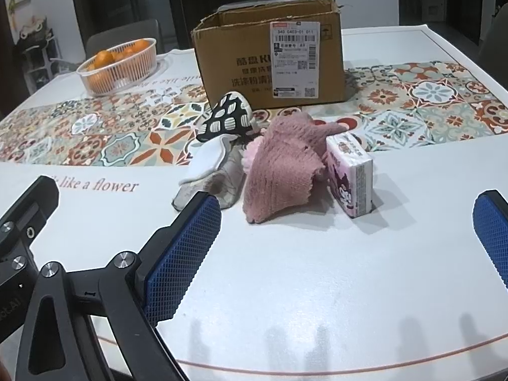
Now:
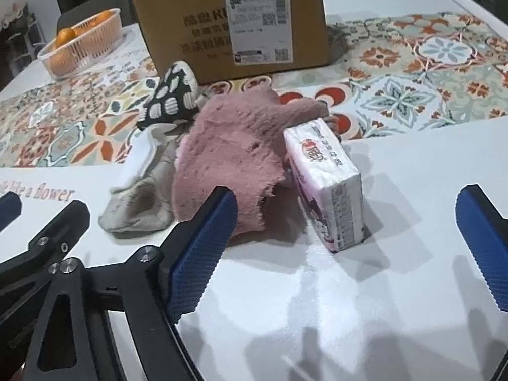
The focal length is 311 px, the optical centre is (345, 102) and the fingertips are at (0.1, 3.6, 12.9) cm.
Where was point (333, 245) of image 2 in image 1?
[352, 210]
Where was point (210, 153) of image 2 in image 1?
[277, 150]
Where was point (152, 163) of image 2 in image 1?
[223, 161]
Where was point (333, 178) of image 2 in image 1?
[357, 161]
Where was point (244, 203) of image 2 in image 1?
[302, 179]
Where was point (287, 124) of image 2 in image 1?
[325, 135]
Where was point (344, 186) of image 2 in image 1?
[363, 166]
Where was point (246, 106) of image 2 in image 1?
[298, 124]
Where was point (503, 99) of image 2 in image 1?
[473, 128]
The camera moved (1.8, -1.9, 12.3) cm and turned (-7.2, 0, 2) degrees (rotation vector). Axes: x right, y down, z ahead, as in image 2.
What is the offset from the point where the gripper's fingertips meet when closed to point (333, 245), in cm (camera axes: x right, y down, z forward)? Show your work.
In image 1: (352, 210)
Lens distortion: large, but it has little effect on this depth
Corrected for the turn = (352, 210) rotated by (7.2, 0, -2) degrees = (355, 168)
Parallax in y = 168 - 245 = -77 px
Pixels from centre = 168 - 102 = 66 px
Depth = (focal length * move down - pixels from centre * move ahead) / parallax = (311 * (-1.9) - 66 * 12.3) / (-77) = (-590.9 - 811.8) / (-77) = -1402.7 / (-77) = 18.2 cm
Right of the camera ≈ -0.8 cm
Down from the camera ≈ 9.0 cm
Offset = (right, down, depth) - fingertips = (-0.8, 9.0, 18.2) - (0.1, 3.6, 12.9) = (-0.9, 5.4, 5.3) cm
Would the fingertips close on that exact spot? no
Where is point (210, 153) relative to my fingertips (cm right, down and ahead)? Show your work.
In image 1: (277, 150)
Lens distortion: too large to triangulate
Estimated depth ≈ 17.7 cm
Right of the camera ≈ -8.3 cm
Down from the camera ≈ 3.1 cm
Offset = (right, down, depth) - fingertips = (-8.3, 3.1, 17.7) - (0.1, 3.6, 12.9) = (-8.4, -0.5, 4.8) cm
Would the fingertips close on that exact spot? no
